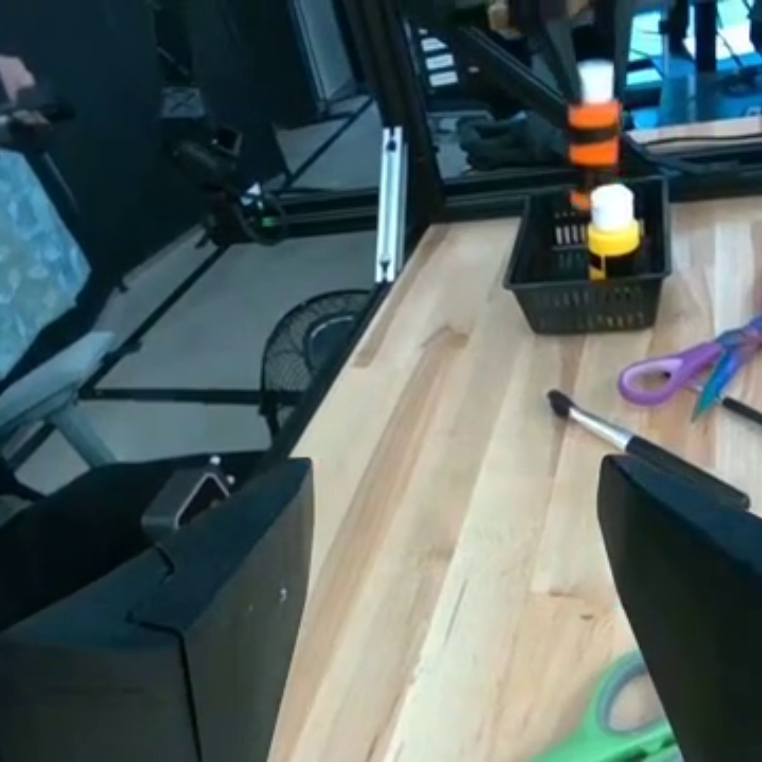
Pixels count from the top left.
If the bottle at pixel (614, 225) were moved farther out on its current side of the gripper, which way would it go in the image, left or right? right
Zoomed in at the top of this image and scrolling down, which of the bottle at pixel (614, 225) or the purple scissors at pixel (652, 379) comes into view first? the bottle
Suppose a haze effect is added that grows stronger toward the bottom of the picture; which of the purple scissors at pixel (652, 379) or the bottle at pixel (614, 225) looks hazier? the purple scissors
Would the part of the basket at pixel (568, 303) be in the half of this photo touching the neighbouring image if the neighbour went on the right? yes
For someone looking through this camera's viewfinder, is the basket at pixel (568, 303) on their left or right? right
